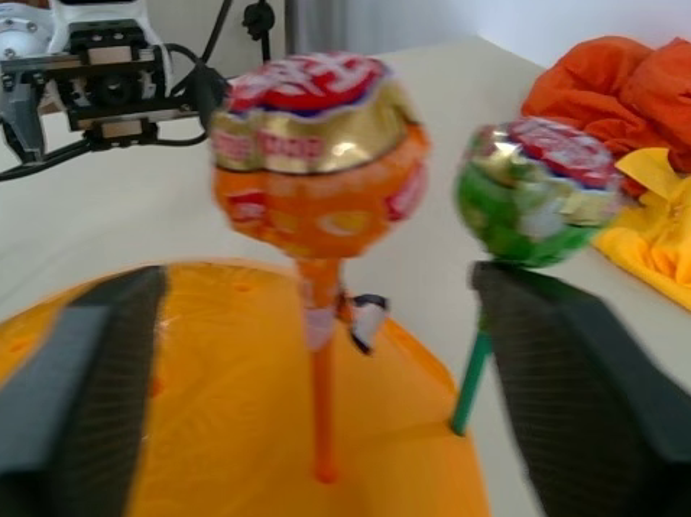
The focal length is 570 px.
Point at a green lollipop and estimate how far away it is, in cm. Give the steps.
Location: (535, 191)
Edges: (463, 165), (607, 221)
Apparent size = √((607 − 463)² + (221 − 165)²) = 155 px
Actual size ≈ 2.7 cm
Distance from the camera = focal length × actual size / apparent size = 570 × 2.7 / 155 = 9.9 cm
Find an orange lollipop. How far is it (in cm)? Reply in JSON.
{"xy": [318, 158], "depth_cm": 9.1}
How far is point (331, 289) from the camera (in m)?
0.105
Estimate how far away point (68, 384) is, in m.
0.066
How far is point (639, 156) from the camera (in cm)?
57.5
